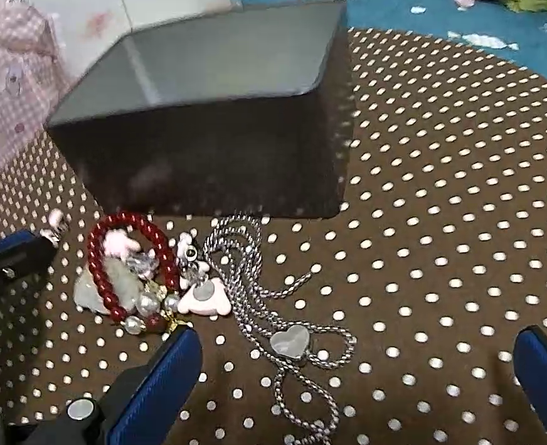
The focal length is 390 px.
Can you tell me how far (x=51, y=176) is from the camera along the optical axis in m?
0.263

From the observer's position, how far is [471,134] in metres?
0.188

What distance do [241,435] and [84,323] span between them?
0.098 m

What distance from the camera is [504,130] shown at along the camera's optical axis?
18.3cm

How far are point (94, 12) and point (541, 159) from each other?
141.9 centimetres

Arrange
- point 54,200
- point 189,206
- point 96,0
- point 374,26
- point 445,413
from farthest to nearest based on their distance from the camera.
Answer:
point 96,0
point 374,26
point 54,200
point 189,206
point 445,413

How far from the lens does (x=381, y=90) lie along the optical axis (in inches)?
8.99

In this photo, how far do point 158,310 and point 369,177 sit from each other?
11.7 cm

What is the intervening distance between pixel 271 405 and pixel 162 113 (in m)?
0.116

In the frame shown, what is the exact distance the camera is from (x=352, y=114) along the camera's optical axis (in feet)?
0.675

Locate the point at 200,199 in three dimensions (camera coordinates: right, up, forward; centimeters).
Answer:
(-3.5, 1.1, 18.4)

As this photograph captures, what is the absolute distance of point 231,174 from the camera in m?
0.164

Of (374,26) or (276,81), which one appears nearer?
(276,81)

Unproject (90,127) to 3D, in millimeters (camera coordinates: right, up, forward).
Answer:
(-85, 42, 159)

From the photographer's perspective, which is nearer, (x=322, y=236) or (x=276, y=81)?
(x=276, y=81)

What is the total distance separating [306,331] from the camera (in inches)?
5.37

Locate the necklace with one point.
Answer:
(294, 344)

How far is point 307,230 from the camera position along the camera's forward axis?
175mm
